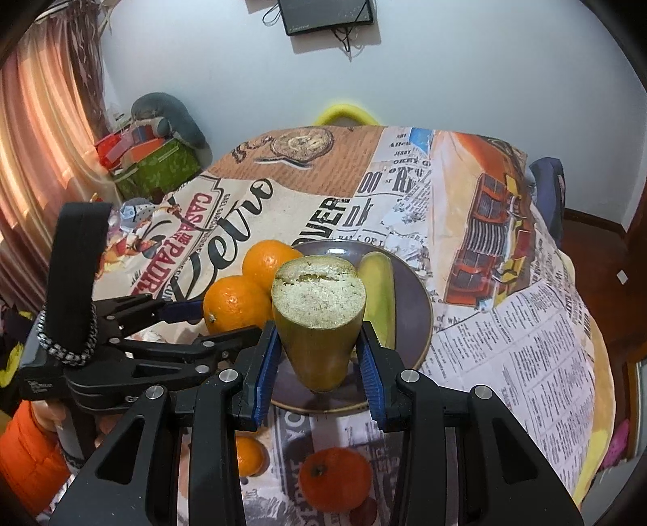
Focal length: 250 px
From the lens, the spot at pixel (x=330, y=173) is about 418 mm away.
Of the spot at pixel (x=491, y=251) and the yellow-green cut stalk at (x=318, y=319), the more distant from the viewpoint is the spot at pixel (x=491, y=251).
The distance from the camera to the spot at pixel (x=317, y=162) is 437 mm.
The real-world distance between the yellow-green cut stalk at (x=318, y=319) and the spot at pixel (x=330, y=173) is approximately 377 mm.
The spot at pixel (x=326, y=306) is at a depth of 94 mm.
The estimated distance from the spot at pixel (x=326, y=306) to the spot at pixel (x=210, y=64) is 1538 mm.
